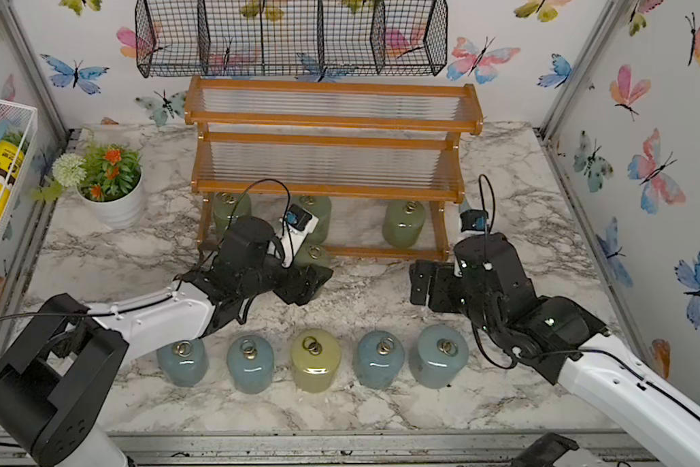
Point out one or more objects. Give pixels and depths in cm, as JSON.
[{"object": "yellow canister", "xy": [316, 357], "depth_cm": 80.5}, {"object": "wooden three-tier shelf", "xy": [374, 169], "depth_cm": 116.5}]
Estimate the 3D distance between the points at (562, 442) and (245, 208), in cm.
60.9
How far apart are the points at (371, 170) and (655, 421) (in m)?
0.746
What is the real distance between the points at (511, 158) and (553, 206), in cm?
14.7
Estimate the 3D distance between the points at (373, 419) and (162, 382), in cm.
35.4
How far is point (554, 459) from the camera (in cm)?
65.4
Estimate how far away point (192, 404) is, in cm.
84.4
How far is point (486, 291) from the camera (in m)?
0.602
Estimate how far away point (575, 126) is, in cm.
120.2
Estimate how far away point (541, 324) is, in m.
0.550
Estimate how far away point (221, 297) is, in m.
0.670
